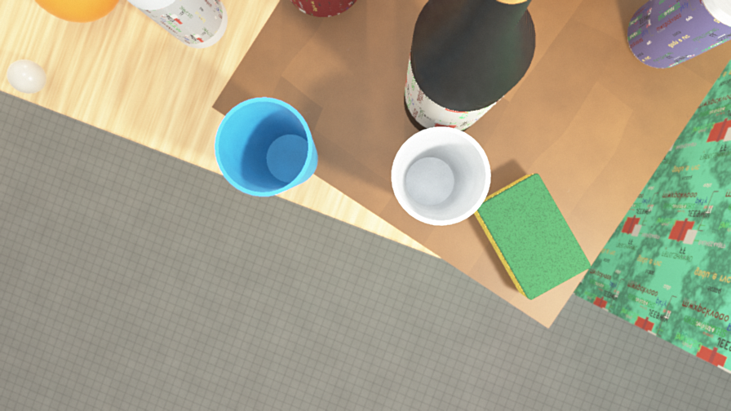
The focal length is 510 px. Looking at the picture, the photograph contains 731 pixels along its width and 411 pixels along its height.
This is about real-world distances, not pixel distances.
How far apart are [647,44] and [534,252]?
0.704ft

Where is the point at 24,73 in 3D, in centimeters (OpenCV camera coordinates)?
(-32.9, -12.7, 48.9)

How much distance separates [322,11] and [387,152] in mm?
149

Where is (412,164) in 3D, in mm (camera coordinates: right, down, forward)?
(46, -40, 496)

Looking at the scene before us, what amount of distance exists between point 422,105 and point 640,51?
242 mm

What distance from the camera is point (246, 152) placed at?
454 mm

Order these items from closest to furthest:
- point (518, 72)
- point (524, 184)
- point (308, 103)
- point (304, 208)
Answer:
point (518, 72), point (524, 184), point (308, 103), point (304, 208)

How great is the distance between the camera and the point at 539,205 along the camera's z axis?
0.46 m

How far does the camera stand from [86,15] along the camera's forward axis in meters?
0.47

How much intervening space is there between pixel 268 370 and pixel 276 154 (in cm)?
99.1

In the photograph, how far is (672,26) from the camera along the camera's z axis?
0.42 metres

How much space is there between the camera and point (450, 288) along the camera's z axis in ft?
4.35

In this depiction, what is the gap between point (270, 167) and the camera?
0.51 meters

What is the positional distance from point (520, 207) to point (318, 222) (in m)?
0.92

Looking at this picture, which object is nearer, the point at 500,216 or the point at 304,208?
the point at 500,216

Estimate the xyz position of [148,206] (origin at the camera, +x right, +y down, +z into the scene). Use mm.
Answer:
(-583, 3, 1360)

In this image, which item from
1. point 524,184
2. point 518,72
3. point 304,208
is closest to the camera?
point 518,72

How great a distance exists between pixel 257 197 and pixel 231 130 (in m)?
0.95

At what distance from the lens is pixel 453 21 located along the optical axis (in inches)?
10.69

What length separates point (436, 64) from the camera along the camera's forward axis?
300 mm

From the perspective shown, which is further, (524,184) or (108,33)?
(108,33)

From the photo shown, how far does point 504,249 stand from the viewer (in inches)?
18.34
